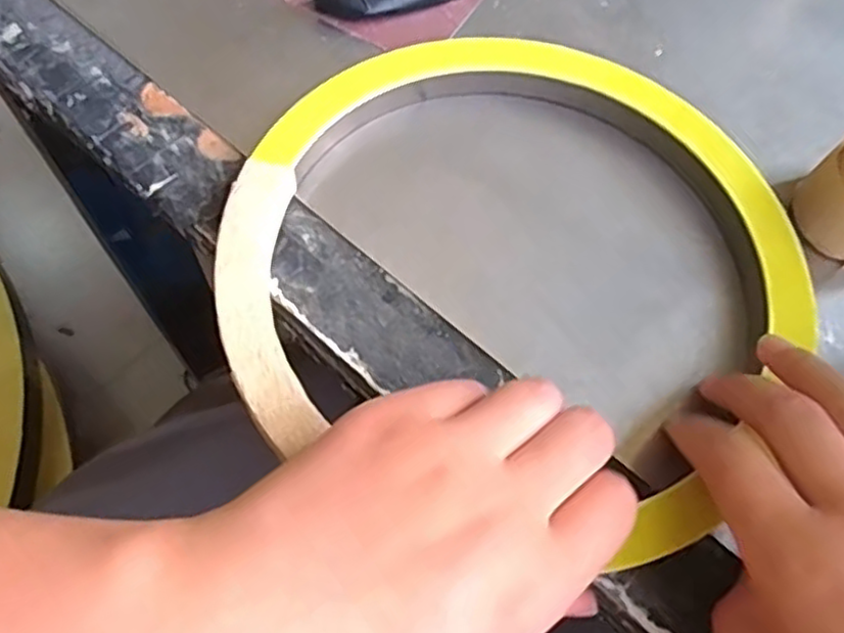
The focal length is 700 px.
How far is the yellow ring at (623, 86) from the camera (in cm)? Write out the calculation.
Edges: (215, 304), (817, 304)
True size: about 23.8 cm
Size in the image = 817 - 215 = 602 px
Depth = focal length * true size / size in the image = 700 * 23.8 / 602 = 27.7 cm
